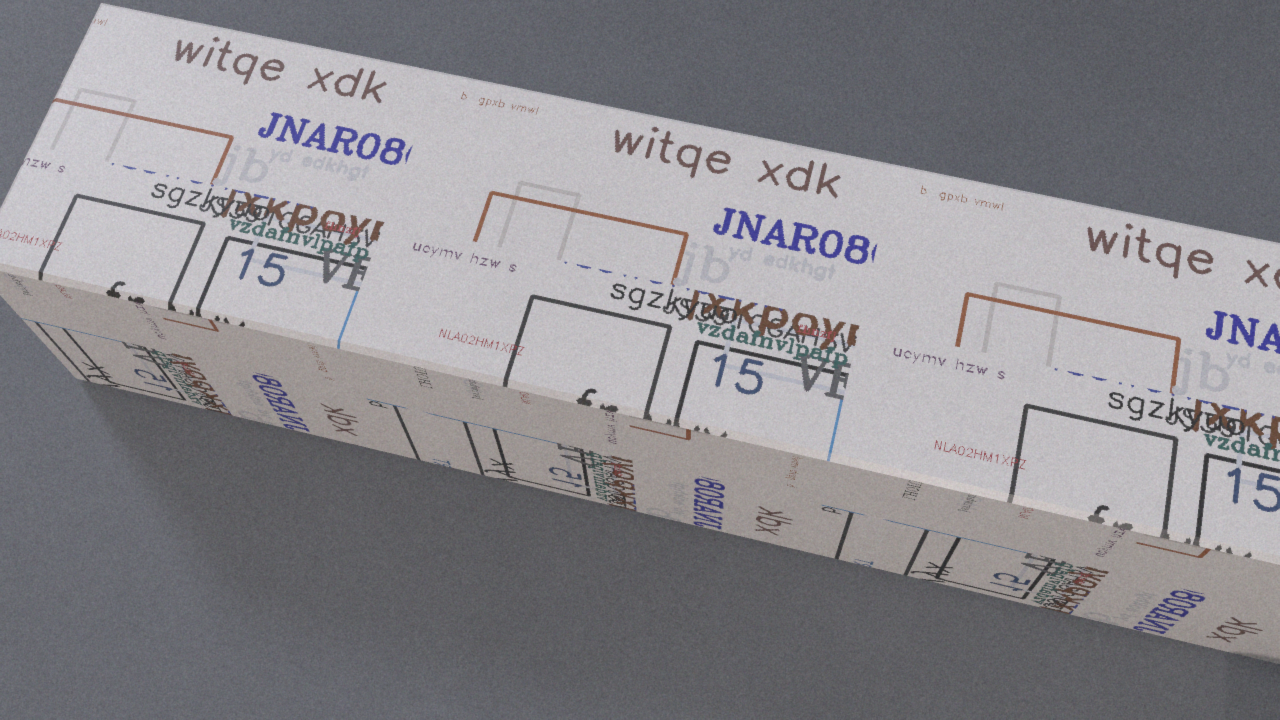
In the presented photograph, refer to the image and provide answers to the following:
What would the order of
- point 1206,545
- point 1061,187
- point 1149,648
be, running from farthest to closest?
point 1061,187 > point 1149,648 > point 1206,545

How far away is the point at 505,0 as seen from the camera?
0.847 feet

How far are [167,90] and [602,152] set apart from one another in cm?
6.0

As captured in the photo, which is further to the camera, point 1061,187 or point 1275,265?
point 1061,187

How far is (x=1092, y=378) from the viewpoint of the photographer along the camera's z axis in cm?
18.5

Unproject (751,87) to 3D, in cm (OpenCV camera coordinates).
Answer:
(1.8, -4.5, 25.0)

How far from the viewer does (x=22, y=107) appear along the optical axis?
0.25 metres

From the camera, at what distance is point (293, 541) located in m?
0.22

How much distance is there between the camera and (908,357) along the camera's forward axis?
0.613 ft

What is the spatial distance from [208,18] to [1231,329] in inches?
6.77

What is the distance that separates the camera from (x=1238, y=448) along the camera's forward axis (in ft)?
0.59

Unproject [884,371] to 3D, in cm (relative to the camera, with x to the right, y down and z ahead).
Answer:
(3.0, 0.1, 18.6)

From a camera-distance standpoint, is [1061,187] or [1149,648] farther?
[1061,187]

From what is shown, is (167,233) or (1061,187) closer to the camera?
(167,233)

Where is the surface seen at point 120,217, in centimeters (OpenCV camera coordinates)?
(-6.8, -1.9, 19.8)

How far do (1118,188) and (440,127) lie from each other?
10.9 cm

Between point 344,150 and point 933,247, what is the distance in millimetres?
78

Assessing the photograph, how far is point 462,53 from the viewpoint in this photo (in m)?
0.25

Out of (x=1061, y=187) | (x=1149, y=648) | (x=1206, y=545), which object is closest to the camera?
(x=1206, y=545)

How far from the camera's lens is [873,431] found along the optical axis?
183 millimetres

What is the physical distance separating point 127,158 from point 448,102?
0.04 metres

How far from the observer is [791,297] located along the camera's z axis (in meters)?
0.19

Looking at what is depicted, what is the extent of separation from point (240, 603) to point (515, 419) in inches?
2.06
